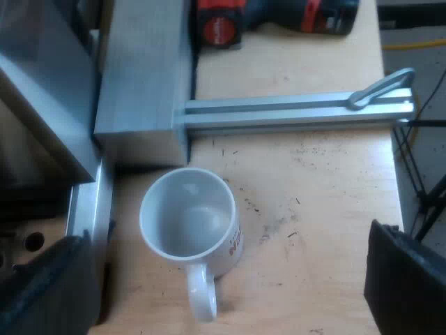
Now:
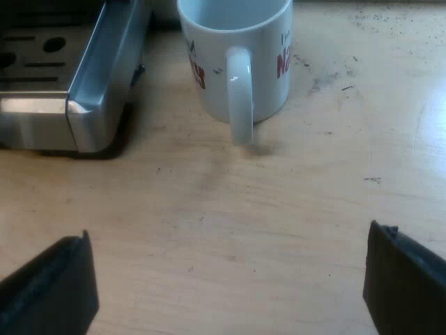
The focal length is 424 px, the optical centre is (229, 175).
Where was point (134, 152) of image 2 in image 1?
[118, 316]
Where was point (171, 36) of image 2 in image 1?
[136, 180]
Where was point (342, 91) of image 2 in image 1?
[288, 238]
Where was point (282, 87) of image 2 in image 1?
[237, 251]
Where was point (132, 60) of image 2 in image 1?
[105, 232]
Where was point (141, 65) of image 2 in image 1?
[112, 220]
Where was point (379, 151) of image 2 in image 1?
[320, 302]
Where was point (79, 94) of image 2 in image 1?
hidden
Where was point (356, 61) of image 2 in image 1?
[298, 203]
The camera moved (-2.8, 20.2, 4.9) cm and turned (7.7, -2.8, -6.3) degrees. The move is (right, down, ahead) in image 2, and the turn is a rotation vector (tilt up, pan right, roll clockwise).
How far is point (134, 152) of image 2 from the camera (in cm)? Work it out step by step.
Same point in image 1: (118, 316)
Lens distortion: small
With the camera's turn undone = (118, 316) rotated by (-7.7, 2.8, 6.3) degrees = (116, 367)
Disparity in y = 367 - 152 = 215 px
Pixels from centre = 367 - 175 = 192 px
Depth = (focal length × move down - pixels from centre × move ahead) / disparity = (424 × 20.2 - 192 × 4.9) / 215 = (8564.8 - 940.8) / 215 = 7624 / 215 = 35.5 cm
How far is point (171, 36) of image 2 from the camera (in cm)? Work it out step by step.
Same point in image 1: (136, 180)
Lens distortion: small
With the camera's turn undone = (136, 180) rotated by (-7.7, 2.8, 6.3) degrees = (154, 228)
Disparity in y = 228 - 36 = 192 px
Pixels from centre = 228 - 175 = 53 px
Depth = (focal length × move down - pixels from centre × move ahead) / disparity = (424 × 20.2 - 53 × 4.9) / 192 = (8564.8 - 259.7) / 192 = 8305.1 / 192 = 43.3 cm
